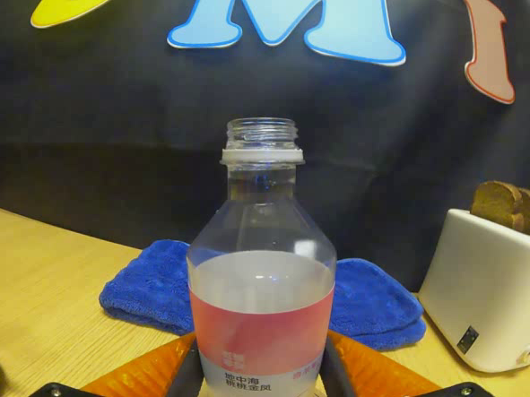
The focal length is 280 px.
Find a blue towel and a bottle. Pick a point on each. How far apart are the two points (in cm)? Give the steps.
Blue towel: pixel (143, 297), depth: about 24.6 cm
Bottle: pixel (263, 254), depth: about 8.6 cm
Gap across the image: about 13.5 cm
Depth gap = 24.6 - 8.6 = 16.0 cm
Total distance = sqrt(gap across the image^2 + depth gap^2) = sqrt(13.5^2 + 16.0^2) = 20.9 cm
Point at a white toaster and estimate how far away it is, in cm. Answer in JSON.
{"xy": [482, 284], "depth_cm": 21.3}
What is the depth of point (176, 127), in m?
0.370
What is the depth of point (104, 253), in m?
0.393
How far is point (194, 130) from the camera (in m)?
0.370
